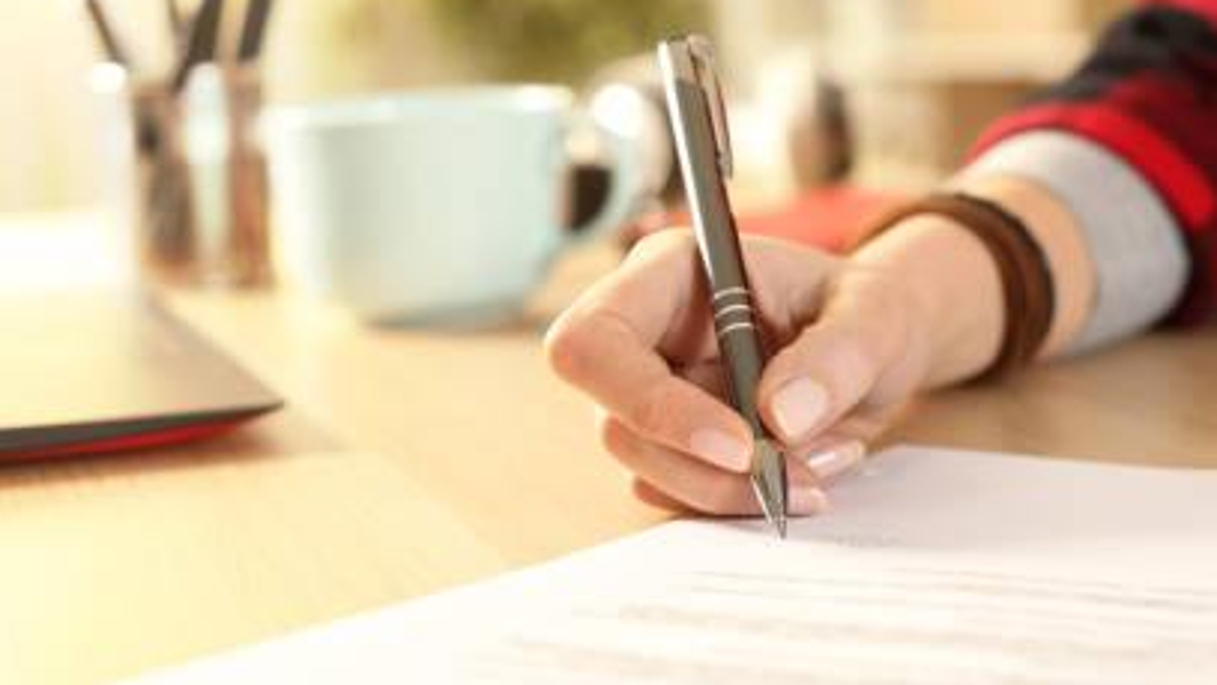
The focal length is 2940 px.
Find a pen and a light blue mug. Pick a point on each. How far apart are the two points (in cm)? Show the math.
Pen: at (725, 252), depth ~ 80.4 cm
Light blue mug: at (435, 198), depth ~ 107.1 cm
Offset in the image plane ~ 12.3 cm
Depth offset = 107.1 - 80.4 = 26.7 cm
Total distance = sqrt(offset in the image plane**2 + depth offset**2) = sqrt(12.3**2 + 26.7**2) = 29.4 cm
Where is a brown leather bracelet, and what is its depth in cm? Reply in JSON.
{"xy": [1006, 258], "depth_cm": 91.8}
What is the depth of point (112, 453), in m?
0.881
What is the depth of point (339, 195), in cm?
106.6
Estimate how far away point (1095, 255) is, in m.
0.958
